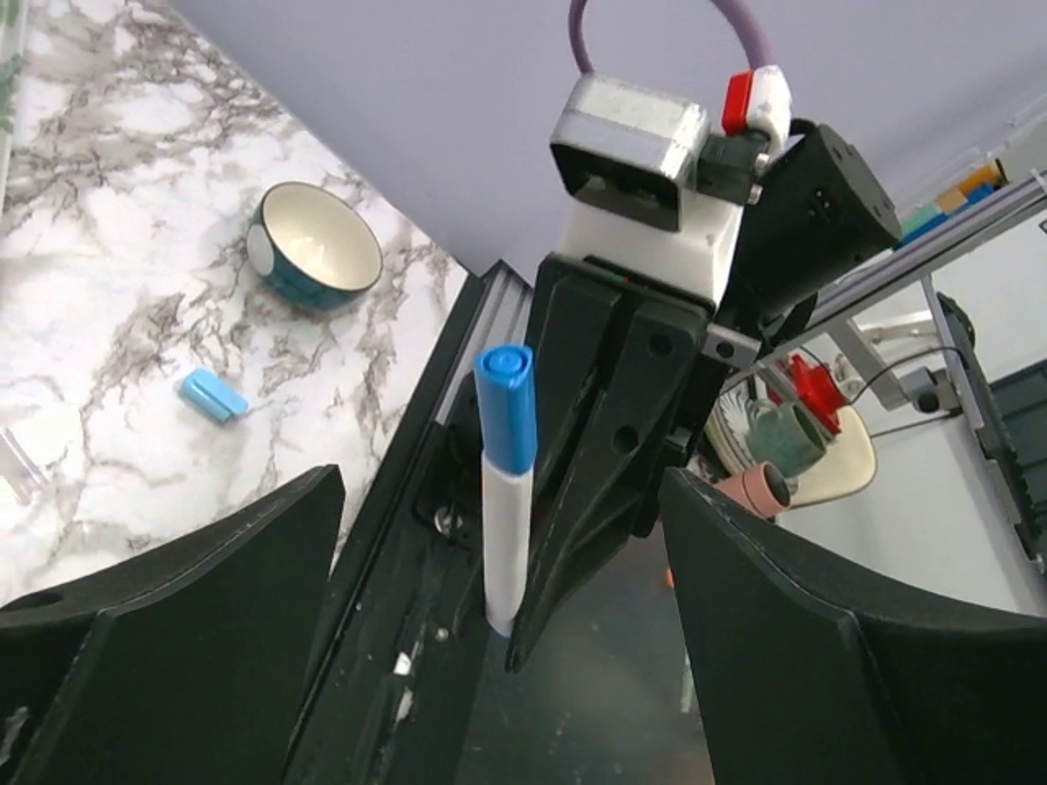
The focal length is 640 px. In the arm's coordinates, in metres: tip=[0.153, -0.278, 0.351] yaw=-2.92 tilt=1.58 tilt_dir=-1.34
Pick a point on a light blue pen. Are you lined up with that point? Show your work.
Light blue pen: at (503, 367)
Going straight down, the gripper lands at: (500, 481)
Offset right in the image ≈ -0.020 m
Offset up in the image ≈ 0.007 m
Image right, in the arm's axes = (cos(yaw), sin(yaw)) = (cos(-2.92), sin(-2.92)) = (-0.976, -0.220)
Image up, in the arm's axes = (-sin(yaw), cos(yaw)) = (0.220, -0.976)
Move = offset right · image right + offset up · image up = -0.020 · (-0.976, -0.220) + 0.007 · (0.220, -0.976) = (0.021, -0.002) m
Goal = tip + move = (0.153, -0.278) + (0.021, -0.002) = (0.174, -0.280) m
Distance to move = √(0.021² + (-0.002)²) = 0.021 m
Lined up (within 0.02 m)? 0.021 ≥ 0.02, so no
